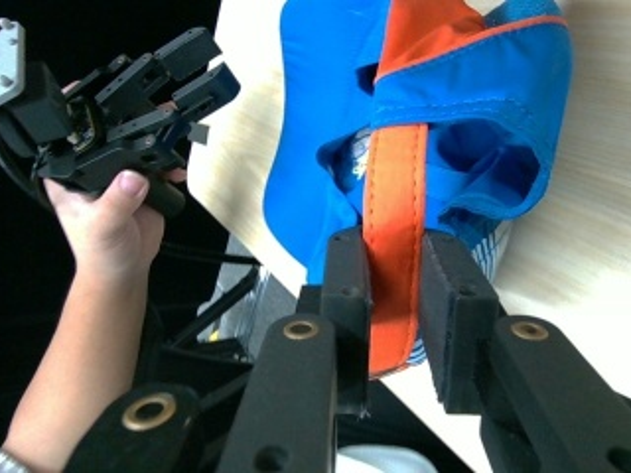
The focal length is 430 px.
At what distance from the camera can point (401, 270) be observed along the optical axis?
0.340 ft

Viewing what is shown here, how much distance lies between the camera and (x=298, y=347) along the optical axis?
2.61 inches

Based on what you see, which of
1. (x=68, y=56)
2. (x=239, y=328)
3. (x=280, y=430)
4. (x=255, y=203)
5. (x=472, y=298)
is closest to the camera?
(x=280, y=430)

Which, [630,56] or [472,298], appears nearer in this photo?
[472,298]

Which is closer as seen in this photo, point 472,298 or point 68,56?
point 472,298

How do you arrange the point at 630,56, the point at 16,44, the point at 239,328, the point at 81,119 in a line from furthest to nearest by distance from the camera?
the point at 239,328, the point at 81,119, the point at 16,44, the point at 630,56

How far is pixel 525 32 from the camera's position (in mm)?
123

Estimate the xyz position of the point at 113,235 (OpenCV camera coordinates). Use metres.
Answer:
(-0.140, -0.001, 0.313)

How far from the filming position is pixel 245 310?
1.496m

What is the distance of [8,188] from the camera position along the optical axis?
3.429 feet

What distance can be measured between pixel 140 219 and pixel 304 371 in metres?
0.319

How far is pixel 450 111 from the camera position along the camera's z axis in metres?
0.105

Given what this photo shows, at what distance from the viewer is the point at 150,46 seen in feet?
3.549

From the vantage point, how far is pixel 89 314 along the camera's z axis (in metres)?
0.357

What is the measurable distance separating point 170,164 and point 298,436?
270mm

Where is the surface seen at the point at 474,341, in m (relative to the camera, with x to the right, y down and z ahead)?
(0.028, 0.019, 0.074)

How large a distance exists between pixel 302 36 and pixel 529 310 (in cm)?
20.1

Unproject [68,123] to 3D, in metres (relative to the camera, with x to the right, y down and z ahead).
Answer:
(-0.151, -0.070, 0.276)

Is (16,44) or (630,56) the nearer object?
(630,56)

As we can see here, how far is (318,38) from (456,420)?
22.6 cm

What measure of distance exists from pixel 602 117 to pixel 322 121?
156 millimetres

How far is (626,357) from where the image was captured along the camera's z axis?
0.511 feet

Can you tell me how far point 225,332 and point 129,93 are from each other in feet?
4.447
